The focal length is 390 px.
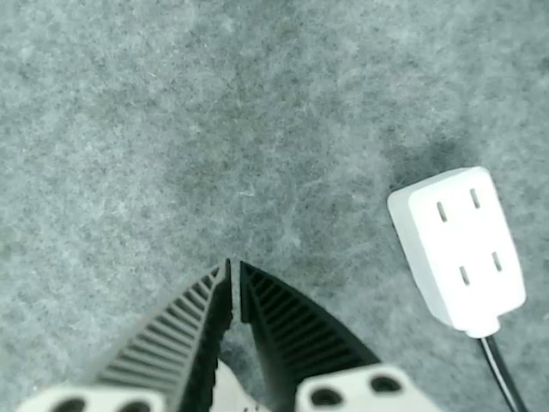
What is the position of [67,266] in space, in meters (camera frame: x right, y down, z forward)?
(-0.077, 0.022, 0.145)

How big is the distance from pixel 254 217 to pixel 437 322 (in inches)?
3.16

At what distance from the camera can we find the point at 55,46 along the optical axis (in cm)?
14.2

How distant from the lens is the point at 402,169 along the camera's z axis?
0.479ft

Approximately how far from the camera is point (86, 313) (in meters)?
0.14

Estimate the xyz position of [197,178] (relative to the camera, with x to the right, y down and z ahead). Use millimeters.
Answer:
(-28, -11, 145)

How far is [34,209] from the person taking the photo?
144mm

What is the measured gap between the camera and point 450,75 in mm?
145

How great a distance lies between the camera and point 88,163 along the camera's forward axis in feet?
0.47

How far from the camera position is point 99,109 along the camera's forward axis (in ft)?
0.47

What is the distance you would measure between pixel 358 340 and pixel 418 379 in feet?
0.26

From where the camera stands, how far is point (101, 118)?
0.14 m

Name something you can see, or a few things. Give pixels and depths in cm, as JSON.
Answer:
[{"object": "outlet socket", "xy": [456, 248], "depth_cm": 12.5}]

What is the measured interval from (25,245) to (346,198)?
0.12 meters

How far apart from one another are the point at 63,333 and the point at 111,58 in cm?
10.3
